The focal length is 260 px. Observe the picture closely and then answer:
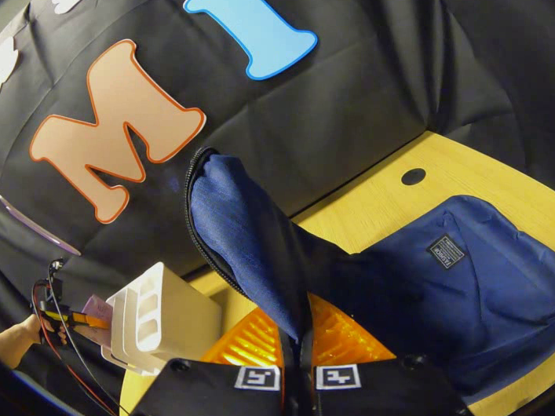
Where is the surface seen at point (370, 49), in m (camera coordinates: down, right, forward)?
(-0.371, 0.187, 0.394)

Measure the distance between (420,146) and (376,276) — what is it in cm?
44.6

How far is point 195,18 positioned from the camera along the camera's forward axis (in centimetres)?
31.2

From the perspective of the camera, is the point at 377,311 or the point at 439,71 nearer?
the point at 377,311

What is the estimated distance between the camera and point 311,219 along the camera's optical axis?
59.5cm

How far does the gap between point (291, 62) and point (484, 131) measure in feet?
1.761

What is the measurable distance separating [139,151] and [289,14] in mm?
423

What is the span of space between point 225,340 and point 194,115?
1.462 ft

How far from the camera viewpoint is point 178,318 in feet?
1.310

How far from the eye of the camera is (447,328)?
188 millimetres

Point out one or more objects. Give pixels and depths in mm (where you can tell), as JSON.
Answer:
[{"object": "blue schoolbag", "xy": [487, 293]}, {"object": "yellow table", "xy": [542, 207]}, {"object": "bookshelf", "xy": [164, 308], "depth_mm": 387}, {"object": "book", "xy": [96, 308]}]

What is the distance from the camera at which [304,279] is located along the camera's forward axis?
0.150 metres

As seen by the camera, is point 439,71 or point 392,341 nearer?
point 392,341

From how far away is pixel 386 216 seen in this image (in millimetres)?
451

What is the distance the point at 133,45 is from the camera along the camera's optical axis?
0.317 m

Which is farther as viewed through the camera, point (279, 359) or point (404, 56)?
point (404, 56)

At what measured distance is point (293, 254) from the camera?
0.492 ft

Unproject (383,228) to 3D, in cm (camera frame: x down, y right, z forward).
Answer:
(4.6, 19.4, 43.2)
